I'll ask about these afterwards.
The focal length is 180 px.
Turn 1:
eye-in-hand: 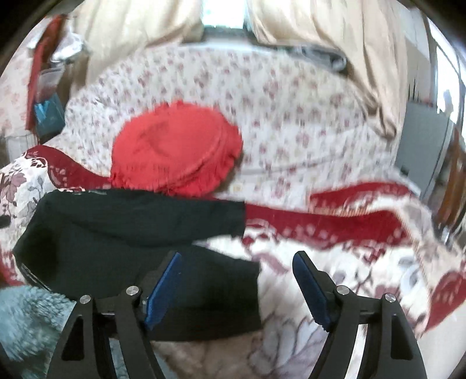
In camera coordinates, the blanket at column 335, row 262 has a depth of 29.3 cm.
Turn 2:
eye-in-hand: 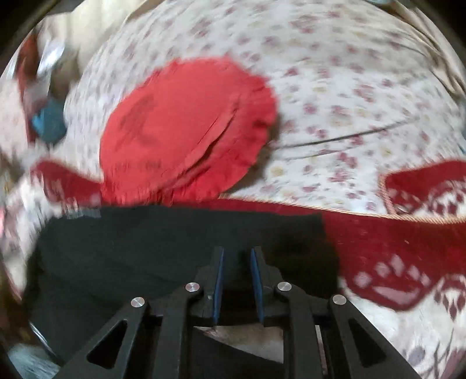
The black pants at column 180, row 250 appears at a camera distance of 18.7 cm.
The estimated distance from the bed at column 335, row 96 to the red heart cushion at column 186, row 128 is 31.7 cm.
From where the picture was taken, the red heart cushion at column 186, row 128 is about 26.1 cm away.
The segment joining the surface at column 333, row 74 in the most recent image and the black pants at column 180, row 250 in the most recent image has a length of 46.9 cm.
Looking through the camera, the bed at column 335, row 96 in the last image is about 28.8 cm away.
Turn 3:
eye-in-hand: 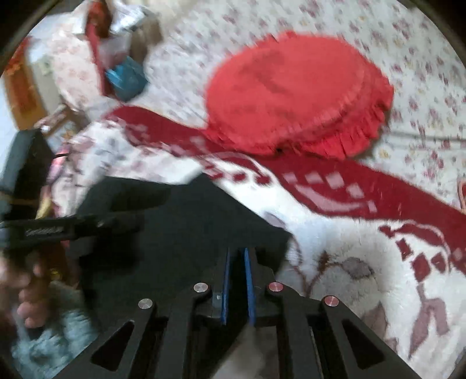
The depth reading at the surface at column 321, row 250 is 14.2 cm.
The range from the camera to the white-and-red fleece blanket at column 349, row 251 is 13.3 cm.
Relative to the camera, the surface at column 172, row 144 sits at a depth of 36.4 cm.
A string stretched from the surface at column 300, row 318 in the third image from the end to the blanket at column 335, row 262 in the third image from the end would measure 13.9 cm.
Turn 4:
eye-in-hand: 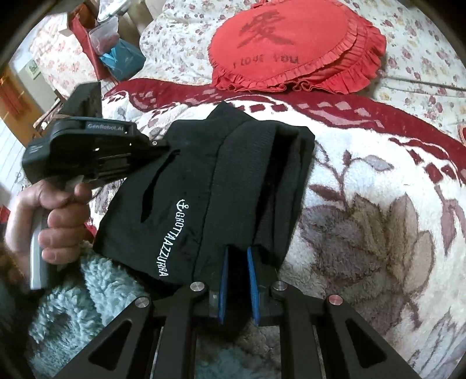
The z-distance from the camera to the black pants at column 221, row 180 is 13.2 cm.
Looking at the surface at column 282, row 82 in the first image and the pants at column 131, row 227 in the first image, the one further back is the surface at column 282, row 82 in the first image.
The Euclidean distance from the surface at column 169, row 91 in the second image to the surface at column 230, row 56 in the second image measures 17.9 cm.
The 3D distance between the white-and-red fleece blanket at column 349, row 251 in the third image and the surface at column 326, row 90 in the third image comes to 25.1 cm.
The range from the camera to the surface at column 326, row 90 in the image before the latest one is 22.0 cm.
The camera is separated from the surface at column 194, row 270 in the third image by 15.6 cm.
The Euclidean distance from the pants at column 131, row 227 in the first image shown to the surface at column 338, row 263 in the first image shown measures 39.2 cm.
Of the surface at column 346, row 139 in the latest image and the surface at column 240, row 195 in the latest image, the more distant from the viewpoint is the surface at column 346, row 139 in the latest image.
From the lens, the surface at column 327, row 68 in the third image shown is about 21.2 cm away.
